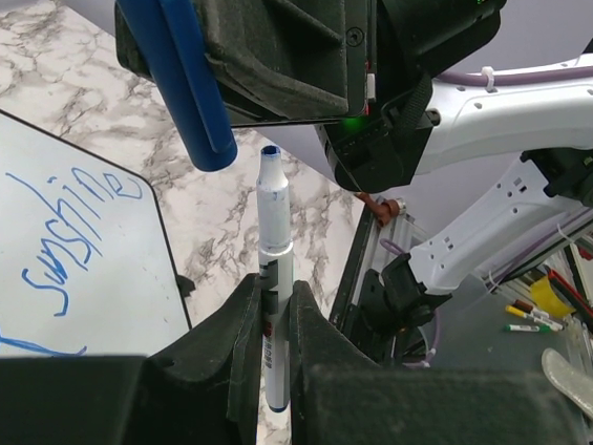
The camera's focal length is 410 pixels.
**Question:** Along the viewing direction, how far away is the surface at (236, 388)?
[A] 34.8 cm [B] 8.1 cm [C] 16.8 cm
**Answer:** B

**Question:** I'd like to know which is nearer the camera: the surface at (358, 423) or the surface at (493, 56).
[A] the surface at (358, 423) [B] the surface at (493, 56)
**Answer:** A

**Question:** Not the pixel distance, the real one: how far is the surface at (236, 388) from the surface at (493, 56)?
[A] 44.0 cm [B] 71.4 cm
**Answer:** B

